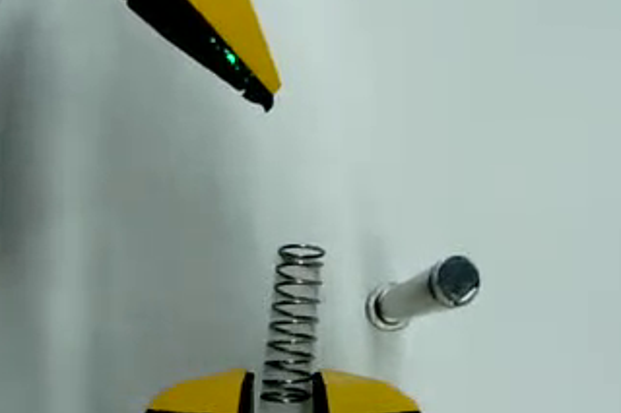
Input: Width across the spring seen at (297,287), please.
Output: 1.5 centimetres
